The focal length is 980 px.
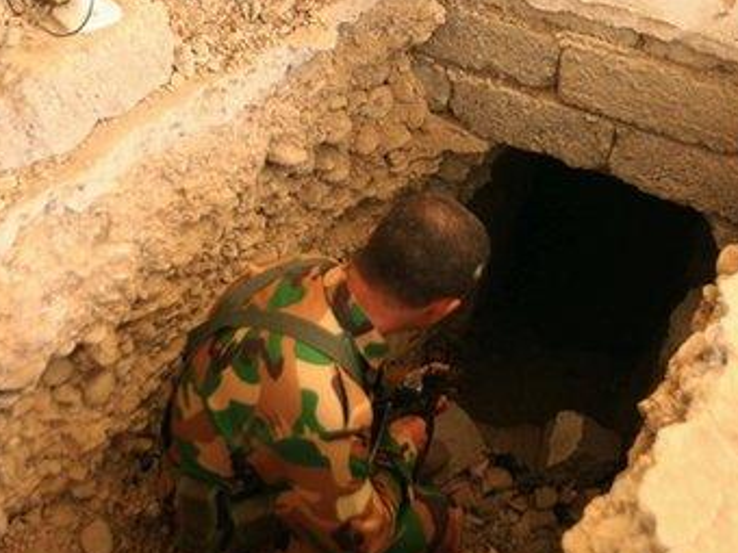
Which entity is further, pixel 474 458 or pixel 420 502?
pixel 474 458

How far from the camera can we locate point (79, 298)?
245 cm

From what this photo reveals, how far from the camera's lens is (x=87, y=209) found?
2.39 m

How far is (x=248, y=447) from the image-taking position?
2.50 meters

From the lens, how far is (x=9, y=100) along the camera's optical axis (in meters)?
2.20

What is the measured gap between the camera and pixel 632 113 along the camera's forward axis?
321cm

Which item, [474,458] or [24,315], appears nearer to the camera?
[24,315]

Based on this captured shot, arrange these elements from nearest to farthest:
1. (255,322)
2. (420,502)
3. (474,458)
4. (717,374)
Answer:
(717,374), (255,322), (420,502), (474,458)

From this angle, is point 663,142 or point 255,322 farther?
point 663,142

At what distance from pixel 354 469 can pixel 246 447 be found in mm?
286

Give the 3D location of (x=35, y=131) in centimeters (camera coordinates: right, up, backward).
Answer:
(-77, 34, -226)

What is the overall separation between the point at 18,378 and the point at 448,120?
1.88m

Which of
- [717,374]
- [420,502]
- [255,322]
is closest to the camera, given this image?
[717,374]

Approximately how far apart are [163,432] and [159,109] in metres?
0.88

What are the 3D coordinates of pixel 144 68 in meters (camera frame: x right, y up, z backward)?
(-0.57, 0.53, -2.46)

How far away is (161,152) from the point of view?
8.32 feet

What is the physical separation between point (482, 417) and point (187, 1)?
225 cm

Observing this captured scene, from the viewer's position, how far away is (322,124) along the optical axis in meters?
3.08

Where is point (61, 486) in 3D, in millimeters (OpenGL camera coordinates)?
(-848, -581, -2678)

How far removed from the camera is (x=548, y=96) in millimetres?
3348

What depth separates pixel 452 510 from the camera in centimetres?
293

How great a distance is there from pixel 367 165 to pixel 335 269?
98 cm

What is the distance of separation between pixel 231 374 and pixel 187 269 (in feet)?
1.60
